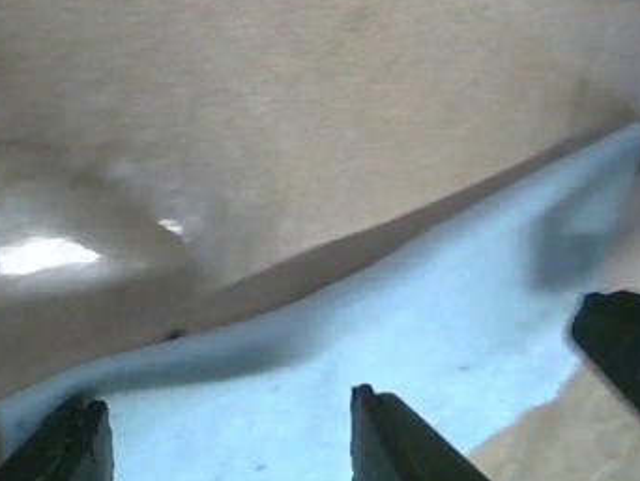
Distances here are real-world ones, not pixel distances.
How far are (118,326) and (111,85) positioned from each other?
0.032m

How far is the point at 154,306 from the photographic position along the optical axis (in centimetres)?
9.6

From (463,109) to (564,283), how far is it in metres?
0.065

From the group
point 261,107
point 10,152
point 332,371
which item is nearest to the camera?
point 10,152

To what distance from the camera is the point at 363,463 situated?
0.302ft

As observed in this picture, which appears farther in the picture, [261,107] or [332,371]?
[332,371]

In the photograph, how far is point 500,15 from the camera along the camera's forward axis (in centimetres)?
12.2

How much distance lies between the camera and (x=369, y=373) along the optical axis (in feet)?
0.444

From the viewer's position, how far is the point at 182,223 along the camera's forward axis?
9.4 cm

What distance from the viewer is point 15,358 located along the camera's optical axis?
0.279 ft

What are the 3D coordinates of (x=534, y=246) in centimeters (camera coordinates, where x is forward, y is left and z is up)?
(15.8, -4.3, -0.1)

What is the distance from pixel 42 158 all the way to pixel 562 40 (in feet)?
0.326

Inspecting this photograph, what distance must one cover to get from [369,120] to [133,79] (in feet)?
0.135

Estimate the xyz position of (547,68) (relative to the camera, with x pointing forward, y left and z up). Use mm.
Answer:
(137, -41, 32)

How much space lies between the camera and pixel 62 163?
0.260 feet

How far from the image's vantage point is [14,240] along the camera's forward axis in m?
0.079

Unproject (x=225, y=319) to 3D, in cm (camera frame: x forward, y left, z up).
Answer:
(10.6, 1.4, -1.1)

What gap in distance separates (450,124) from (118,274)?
62 millimetres

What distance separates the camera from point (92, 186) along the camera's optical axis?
0.083m

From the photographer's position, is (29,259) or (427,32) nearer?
(29,259)

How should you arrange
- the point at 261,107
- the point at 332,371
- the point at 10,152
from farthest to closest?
the point at 332,371 > the point at 261,107 > the point at 10,152

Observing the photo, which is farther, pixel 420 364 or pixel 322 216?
pixel 420 364

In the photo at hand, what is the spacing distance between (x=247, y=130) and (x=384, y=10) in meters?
0.027
